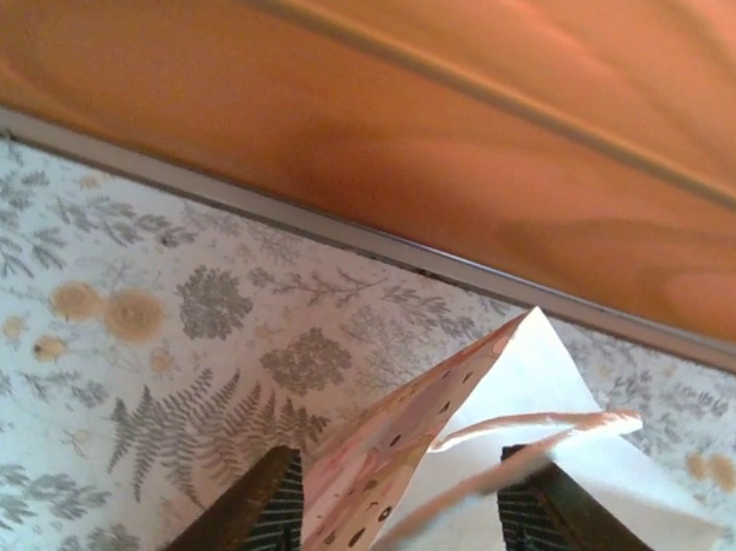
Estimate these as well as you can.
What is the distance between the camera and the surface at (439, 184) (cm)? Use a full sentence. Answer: Along the camera's viewing axis, the surface at (439, 184) is 47.6 centimetres out.
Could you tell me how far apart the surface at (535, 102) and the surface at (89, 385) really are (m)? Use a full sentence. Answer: distance from the surface at (535, 102) to the surface at (89, 385) is roughly 0.372 metres
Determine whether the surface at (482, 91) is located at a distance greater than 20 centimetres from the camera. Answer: Yes
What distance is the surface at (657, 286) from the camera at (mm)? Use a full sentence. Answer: The depth of the surface at (657, 286) is 575 millimetres.
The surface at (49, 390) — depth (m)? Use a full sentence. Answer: The depth of the surface at (49, 390) is 0.369 metres.
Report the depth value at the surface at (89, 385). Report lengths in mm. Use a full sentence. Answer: The estimated depth of the surface at (89, 385) from the camera is 379 millimetres.
